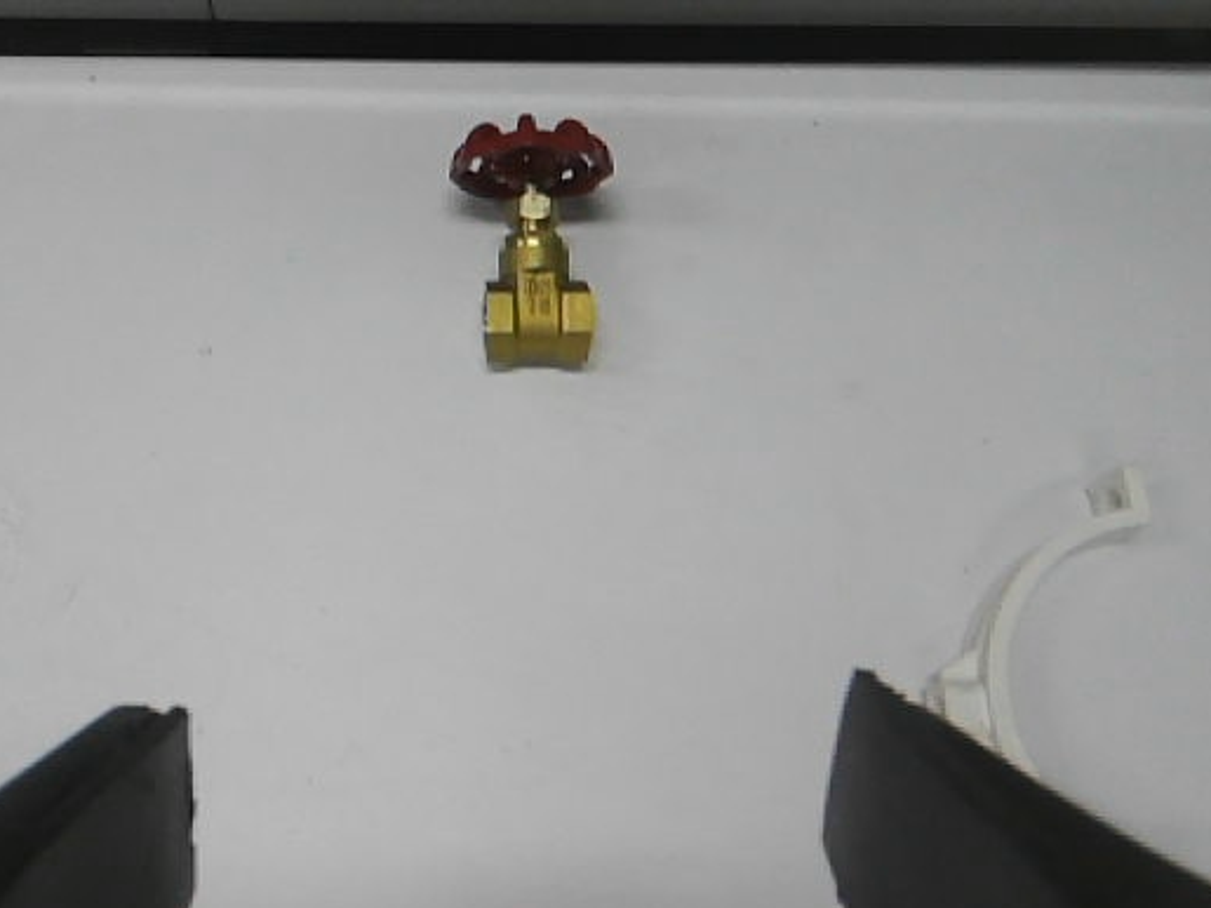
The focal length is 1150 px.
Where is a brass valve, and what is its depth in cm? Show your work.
Location: (542, 311)
Edge pixels: (539, 191), (539, 363)
Apparent size = 363 - 191 = 172 px
Physical size ≈ 5.4 cm
Depth = focal length × physical size / apparent size = 1150 × 5.4 / 172 = 36.1 cm
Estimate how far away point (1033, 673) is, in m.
0.355
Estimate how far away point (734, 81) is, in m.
0.425
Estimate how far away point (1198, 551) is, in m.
0.372
